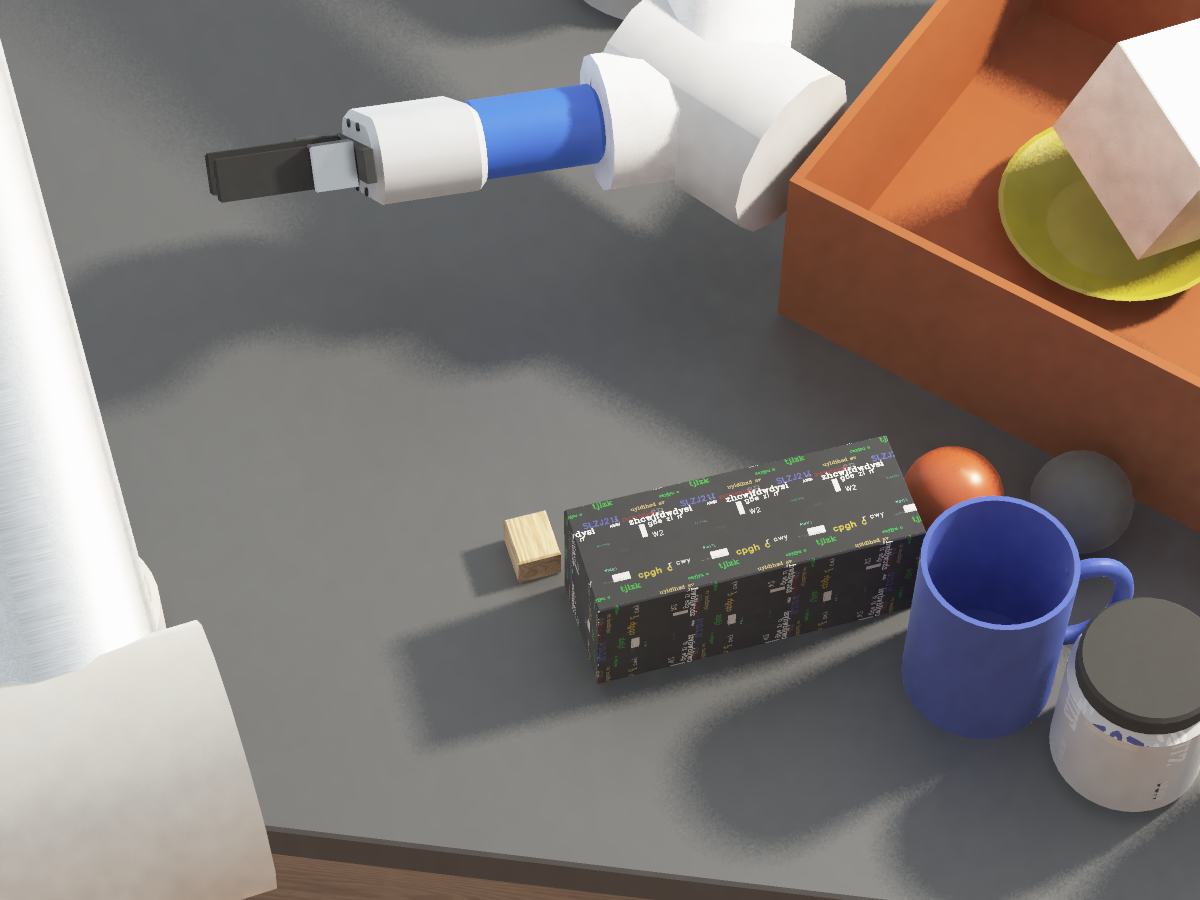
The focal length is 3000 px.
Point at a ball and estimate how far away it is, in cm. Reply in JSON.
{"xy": [1085, 497], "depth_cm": 161.5}
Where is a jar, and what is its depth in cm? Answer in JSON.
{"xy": [1131, 706], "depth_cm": 149.4}
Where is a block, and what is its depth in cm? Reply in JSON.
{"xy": [532, 546], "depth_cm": 163.4}
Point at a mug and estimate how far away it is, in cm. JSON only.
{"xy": [999, 585], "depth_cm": 160.9}
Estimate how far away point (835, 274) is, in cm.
169.2
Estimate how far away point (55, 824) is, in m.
0.802
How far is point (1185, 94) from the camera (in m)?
1.677
